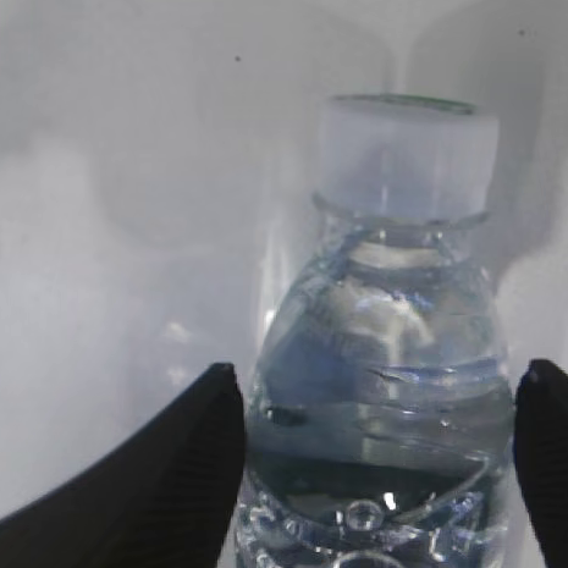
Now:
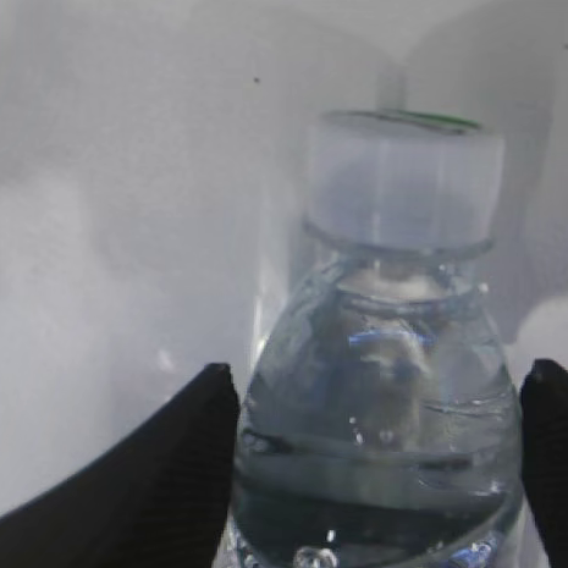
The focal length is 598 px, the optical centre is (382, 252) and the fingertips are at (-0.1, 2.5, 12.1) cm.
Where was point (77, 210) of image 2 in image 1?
[78, 186]
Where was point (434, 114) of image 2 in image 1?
[431, 97]
